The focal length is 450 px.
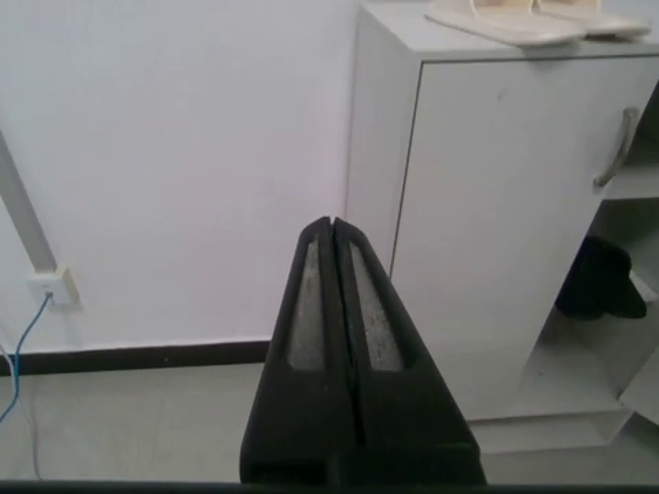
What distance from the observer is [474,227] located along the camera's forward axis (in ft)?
1.582

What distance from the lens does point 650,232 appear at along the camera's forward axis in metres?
0.687

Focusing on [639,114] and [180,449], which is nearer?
[639,114]

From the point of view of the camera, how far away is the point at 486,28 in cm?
40.1

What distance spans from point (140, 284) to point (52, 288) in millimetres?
140

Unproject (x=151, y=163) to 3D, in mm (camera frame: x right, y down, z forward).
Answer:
(-259, -121, 630)

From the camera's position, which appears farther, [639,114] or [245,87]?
[245,87]

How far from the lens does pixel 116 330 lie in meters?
0.797

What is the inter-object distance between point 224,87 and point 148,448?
0.620 m

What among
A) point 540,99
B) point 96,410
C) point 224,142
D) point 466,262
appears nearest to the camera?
point 540,99

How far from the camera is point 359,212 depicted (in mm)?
609

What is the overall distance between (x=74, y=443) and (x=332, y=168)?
657 millimetres

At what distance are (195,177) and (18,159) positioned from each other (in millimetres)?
247

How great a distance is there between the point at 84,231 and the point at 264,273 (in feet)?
0.975

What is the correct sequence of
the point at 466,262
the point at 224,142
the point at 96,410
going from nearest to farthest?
the point at 466,262 → the point at 224,142 → the point at 96,410

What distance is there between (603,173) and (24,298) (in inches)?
33.77

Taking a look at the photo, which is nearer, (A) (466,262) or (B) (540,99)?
(B) (540,99)

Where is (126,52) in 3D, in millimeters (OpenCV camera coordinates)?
(-257, -246, 545)

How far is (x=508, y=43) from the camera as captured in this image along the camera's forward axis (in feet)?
1.245

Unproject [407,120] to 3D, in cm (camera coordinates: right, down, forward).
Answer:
(6.7, -11.2, 40.1)

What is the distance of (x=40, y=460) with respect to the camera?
0.725 meters

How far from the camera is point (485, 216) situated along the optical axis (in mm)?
476

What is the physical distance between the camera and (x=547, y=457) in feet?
2.739
